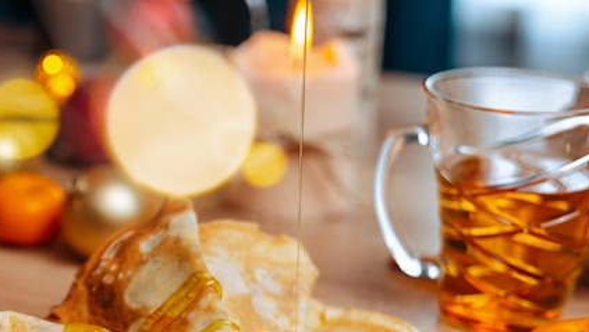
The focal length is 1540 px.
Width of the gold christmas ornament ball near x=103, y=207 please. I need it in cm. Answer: 5.2
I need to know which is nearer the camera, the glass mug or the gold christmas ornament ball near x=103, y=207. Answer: glass mug
